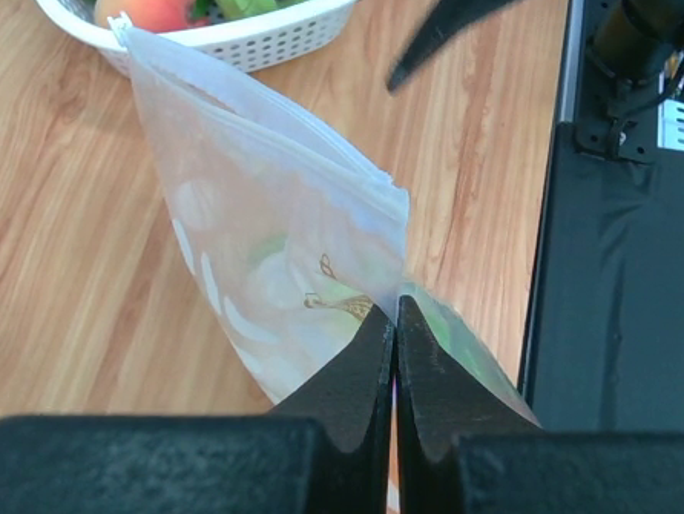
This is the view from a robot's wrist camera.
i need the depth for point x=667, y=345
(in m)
0.417
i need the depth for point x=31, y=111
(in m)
0.449
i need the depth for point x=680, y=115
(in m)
0.481
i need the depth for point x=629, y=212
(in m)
0.449
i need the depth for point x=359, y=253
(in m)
0.144
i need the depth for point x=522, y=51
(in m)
0.496
